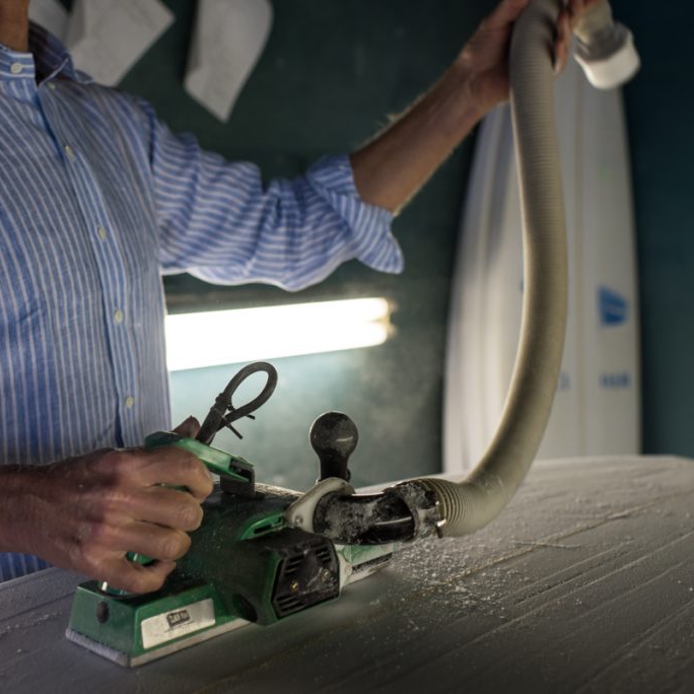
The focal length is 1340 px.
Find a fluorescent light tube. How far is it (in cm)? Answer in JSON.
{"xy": [274, 332], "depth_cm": 215.1}
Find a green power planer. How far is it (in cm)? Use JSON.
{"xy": [254, 547], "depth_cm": 110.5}
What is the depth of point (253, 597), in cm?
109.4
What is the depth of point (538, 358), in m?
1.361
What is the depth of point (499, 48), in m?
1.538
